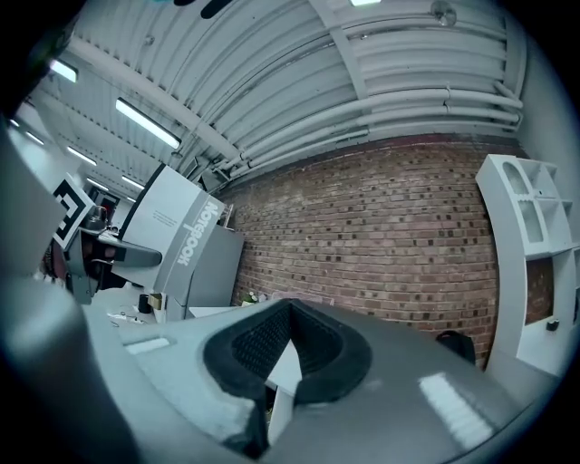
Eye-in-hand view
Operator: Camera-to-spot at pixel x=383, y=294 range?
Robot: 0.75 m or so.
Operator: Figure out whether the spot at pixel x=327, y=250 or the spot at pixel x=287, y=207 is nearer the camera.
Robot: Closer: the spot at pixel x=327, y=250
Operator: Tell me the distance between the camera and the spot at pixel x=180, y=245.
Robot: The camera is 0.20 m from the spot at pixel x=180, y=245.
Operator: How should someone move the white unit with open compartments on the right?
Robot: Empty it first, then lift with both hands.
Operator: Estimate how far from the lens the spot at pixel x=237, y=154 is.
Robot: Approximately 1.95 m.
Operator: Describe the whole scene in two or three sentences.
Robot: This is a wide, fisheye view of an indoor room with a white ceiling, exposed pipes and long bright lights. A gripper fills the bottom of the view, with a large pale boxy object with printed lettering to the left and white shelving to the right. A black and white square marker pattern can be seen at the far left.
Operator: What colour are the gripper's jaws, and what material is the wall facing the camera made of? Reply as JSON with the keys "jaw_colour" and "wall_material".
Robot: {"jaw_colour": "black", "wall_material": "brick"}
